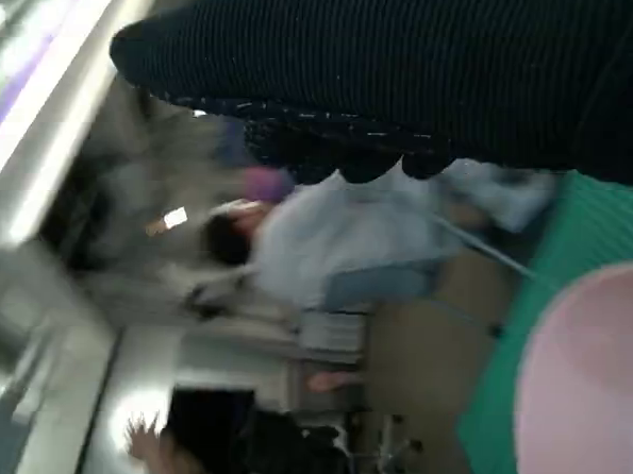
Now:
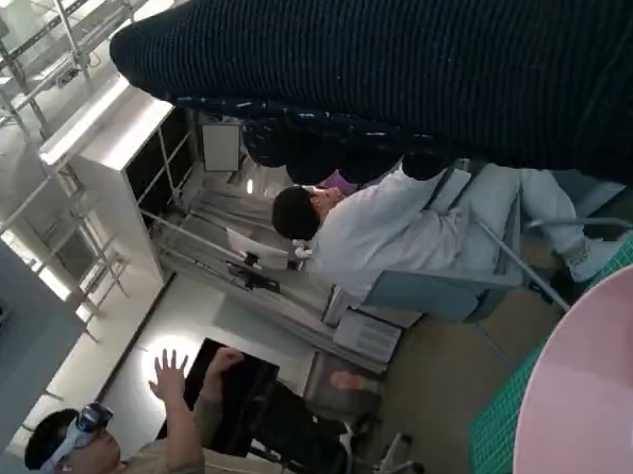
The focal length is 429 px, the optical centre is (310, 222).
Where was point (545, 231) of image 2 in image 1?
[469, 192]
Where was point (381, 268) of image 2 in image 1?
[328, 273]
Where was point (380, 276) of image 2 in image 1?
[329, 282]
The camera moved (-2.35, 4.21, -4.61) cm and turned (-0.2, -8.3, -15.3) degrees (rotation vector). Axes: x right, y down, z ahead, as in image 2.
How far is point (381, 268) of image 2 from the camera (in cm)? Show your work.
Same point in image 1: (328, 273)
Lens distortion: small
Corrected for the turn = (328, 273) rotated by (0.2, 8.3, 15.3) degrees = (376, 284)
Parallax in y = 284 - 268 = 16 px
Pixels from centre = 284 - 222 = 62 px
Depth = (focal length · move down - pixels from centre · move ahead) / parallax = (429 · 4.21 - 62 · (-4.61)) / 16 = (1806.09 - (-285.82)) / 16 = 2091.91 / 16 = 130.7 cm
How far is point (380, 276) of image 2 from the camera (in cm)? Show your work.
Same point in image 1: (329, 282)
Lens distortion: small
Corrected for the turn = (329, 282) rotated by (0.2, 8.3, 15.3) degrees = (375, 293)
Parallax in y = 293 - 276 = 17 px
Pixels from centre = 293 - 222 = 71 px
Depth = (focal length · move down - pixels from centre · move ahead) / parallax = (429 · 4.21 - 71 · (-4.61)) / 17 = (1806.09 - (-327.31)) / 17 = 2133.4 / 17 = 125.5 cm
